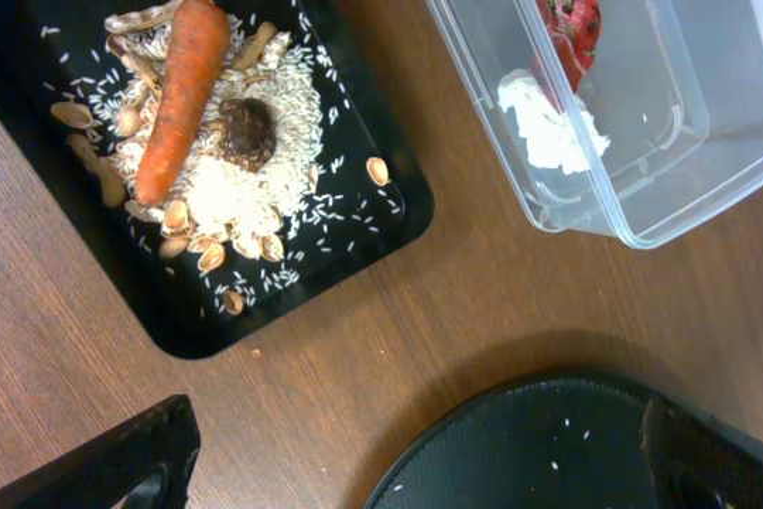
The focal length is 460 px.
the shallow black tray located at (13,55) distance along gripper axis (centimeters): 21.1
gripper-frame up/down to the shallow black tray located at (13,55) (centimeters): 6.0 up
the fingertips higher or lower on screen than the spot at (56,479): higher
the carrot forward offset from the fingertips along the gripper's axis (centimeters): 21.6
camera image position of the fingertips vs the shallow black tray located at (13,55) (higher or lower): lower
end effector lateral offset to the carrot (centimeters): 12.6 left
